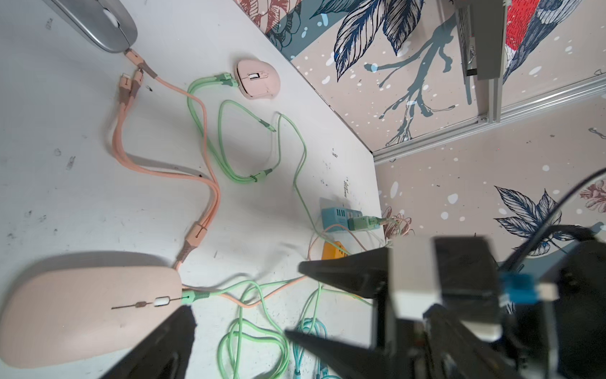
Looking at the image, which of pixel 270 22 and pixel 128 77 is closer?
pixel 128 77

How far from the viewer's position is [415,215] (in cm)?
87.3

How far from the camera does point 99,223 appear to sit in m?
0.21

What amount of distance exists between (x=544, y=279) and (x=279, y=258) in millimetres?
307

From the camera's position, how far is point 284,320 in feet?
1.21

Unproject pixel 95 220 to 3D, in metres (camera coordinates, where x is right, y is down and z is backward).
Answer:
(-0.176, 0.024, -0.210)

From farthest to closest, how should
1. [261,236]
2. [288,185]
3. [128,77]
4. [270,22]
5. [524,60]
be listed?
[524,60]
[270,22]
[288,185]
[261,236]
[128,77]

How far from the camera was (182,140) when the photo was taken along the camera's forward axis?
11.44 inches

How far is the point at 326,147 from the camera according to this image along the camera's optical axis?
61.9 cm

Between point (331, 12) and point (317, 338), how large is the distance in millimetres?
564

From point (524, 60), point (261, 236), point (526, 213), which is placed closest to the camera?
point (261, 236)

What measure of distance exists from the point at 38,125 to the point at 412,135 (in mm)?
963

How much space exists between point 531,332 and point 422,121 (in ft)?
2.63

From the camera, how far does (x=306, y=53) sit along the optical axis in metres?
0.59

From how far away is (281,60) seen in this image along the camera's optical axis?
52.6 cm

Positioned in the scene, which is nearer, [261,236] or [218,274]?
[218,274]

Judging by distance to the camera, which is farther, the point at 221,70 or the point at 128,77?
the point at 221,70

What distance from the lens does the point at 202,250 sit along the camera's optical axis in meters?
0.28

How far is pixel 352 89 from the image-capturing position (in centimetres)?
70.4

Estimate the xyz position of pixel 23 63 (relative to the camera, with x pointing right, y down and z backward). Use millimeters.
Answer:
(-221, -93, -192)

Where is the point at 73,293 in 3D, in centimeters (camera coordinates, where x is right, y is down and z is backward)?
(-17.3, 7.3, -19.0)

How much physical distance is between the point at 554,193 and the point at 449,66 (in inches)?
17.44

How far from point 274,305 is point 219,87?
1.020ft
